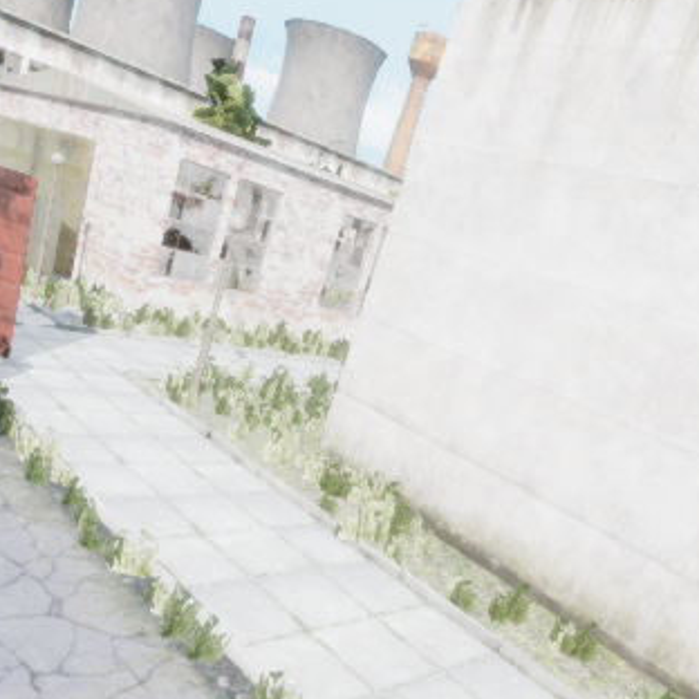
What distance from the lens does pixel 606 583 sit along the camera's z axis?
8714mm

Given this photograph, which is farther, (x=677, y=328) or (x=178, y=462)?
(x=178, y=462)

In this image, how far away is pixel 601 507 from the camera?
890 centimetres

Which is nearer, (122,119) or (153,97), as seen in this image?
(122,119)

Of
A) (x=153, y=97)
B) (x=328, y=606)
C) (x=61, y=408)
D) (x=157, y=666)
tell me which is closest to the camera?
(x=157, y=666)

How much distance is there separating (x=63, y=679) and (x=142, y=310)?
46.9ft

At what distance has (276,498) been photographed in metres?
10.0

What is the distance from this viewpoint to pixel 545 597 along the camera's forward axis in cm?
921

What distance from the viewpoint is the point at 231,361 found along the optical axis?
706 inches

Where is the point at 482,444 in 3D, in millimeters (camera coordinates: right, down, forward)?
(1862, 1392, 10167)

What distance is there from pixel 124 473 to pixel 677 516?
6.80 m

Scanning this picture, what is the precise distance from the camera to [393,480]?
36.7 ft

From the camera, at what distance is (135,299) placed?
20.0 m

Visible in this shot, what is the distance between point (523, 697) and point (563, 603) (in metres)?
2.40

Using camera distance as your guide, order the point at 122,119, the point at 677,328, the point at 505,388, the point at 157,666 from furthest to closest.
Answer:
1. the point at 122,119
2. the point at 505,388
3. the point at 677,328
4. the point at 157,666

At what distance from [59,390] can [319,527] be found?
206 inches

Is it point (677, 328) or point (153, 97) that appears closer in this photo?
point (677, 328)

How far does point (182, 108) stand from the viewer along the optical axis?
184ft

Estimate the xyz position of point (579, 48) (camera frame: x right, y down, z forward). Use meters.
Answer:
(2.85, -3.68, 10.01)

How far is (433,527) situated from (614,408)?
3.16 meters

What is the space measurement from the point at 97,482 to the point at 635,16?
337 inches

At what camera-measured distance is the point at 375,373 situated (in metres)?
11.7

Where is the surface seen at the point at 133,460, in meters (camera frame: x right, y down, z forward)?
(-3.03, 1.57, 9.74)
